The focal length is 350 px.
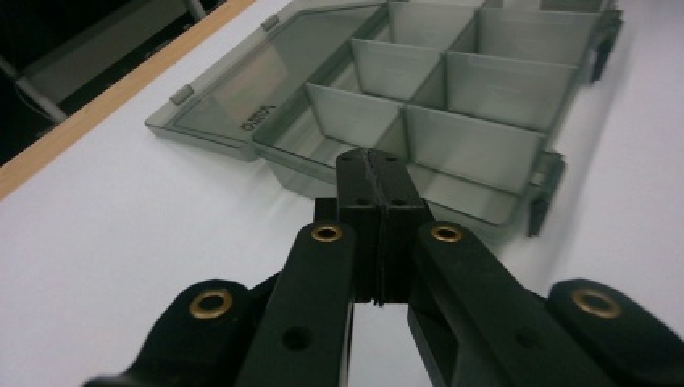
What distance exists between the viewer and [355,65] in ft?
0.76

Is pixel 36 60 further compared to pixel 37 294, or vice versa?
pixel 36 60

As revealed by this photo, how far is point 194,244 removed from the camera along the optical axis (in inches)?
7.90

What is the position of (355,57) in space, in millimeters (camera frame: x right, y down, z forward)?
(9, -89, 227)

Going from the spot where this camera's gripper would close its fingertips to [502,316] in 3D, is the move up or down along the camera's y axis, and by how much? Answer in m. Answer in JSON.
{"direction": "down", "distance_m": 0.017}

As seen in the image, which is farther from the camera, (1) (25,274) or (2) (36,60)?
(2) (36,60)

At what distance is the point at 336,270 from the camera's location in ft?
0.22

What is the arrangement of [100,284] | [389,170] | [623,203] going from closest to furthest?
[389,170], [623,203], [100,284]

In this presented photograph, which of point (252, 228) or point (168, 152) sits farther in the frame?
point (168, 152)

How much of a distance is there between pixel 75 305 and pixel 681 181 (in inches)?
12.34

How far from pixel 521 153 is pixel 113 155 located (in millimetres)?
287

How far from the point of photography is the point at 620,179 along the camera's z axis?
16.7 cm

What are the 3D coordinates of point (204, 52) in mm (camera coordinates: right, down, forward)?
(-140, -144, 353)

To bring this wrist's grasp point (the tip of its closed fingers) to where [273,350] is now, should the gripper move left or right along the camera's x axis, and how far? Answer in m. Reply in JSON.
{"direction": "left", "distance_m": 0.020}

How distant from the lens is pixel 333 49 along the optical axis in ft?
0.98

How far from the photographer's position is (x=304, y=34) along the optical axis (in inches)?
12.91

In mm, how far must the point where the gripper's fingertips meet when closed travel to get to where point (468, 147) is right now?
80

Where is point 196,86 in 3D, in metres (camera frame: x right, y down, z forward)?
(-0.125, -0.092, 0.298)

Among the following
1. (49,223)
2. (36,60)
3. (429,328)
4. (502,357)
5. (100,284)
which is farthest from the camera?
(36,60)

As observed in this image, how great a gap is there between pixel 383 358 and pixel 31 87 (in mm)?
1622

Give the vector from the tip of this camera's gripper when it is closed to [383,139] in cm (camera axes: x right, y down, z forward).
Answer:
(0.9, -2.7, 5.1)

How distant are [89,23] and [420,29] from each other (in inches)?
69.55

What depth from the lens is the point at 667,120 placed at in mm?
182

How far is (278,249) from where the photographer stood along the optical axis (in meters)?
0.19

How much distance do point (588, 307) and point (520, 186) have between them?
0.12 meters

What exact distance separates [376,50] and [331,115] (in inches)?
2.00

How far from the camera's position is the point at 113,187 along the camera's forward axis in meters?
0.25
